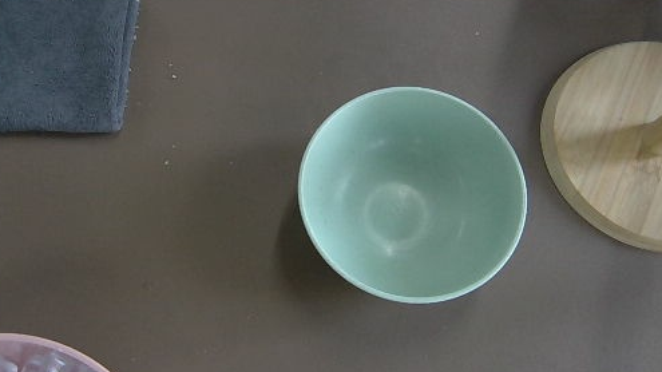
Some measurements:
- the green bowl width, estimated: 0.134 m
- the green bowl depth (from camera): 0.417 m
